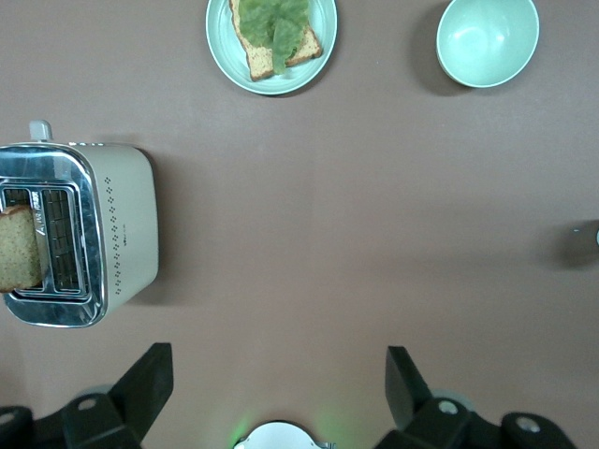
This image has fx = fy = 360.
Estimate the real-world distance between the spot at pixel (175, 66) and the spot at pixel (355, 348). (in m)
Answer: 0.576 m
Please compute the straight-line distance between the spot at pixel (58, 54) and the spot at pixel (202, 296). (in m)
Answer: 0.473 m
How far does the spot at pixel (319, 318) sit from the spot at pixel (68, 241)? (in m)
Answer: 0.413 m
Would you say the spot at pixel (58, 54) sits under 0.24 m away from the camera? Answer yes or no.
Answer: No
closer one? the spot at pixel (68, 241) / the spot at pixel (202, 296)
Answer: The spot at pixel (68, 241)
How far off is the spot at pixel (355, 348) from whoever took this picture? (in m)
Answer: 0.665 m
